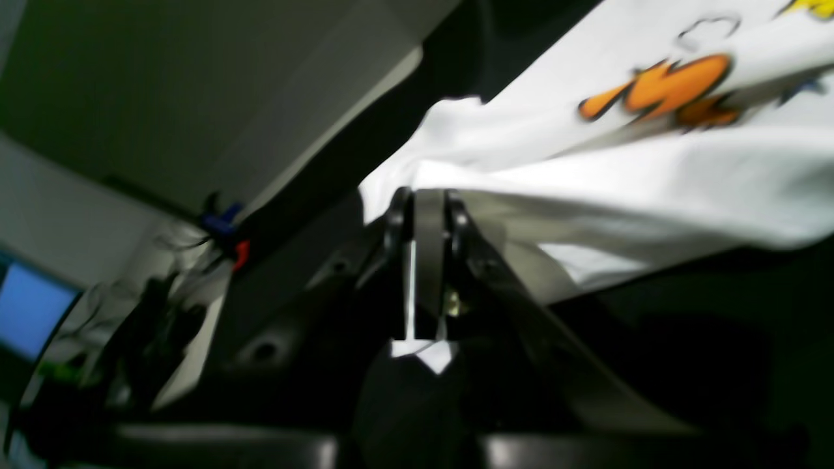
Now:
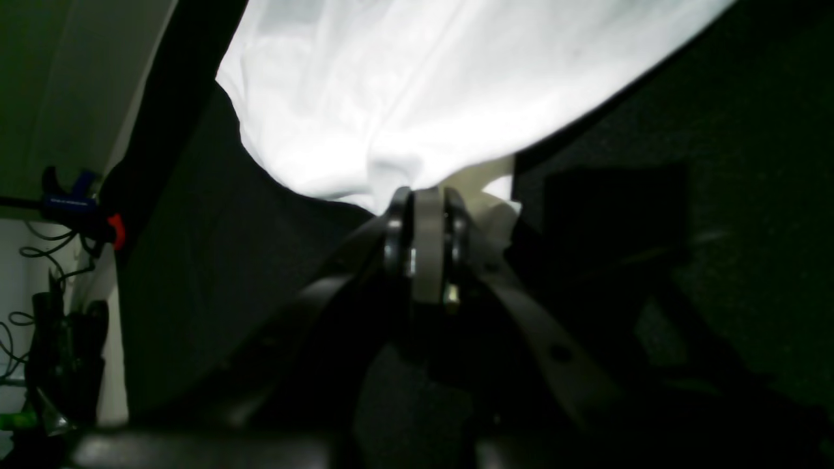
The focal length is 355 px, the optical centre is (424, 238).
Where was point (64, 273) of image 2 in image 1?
[180, 269]
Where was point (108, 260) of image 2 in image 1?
[223, 273]
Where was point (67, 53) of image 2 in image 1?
[264, 126]
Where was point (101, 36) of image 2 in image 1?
[290, 121]
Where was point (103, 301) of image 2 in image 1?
[205, 305]
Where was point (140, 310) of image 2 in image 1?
[234, 326]
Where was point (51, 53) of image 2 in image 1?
[254, 123]
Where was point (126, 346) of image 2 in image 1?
[210, 350]
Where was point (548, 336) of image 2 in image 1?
on the gripper
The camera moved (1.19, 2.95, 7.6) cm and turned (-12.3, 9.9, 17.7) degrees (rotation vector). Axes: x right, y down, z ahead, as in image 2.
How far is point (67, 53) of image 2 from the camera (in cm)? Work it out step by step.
Match in image 1: (264, 126)
Lens distortion: too large to triangulate
Estimated depth: about 45.7 cm
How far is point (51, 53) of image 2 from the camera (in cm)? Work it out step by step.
Match in image 1: (254, 123)
Lens distortion: too large to triangulate
Estimated depth: about 44.9 cm
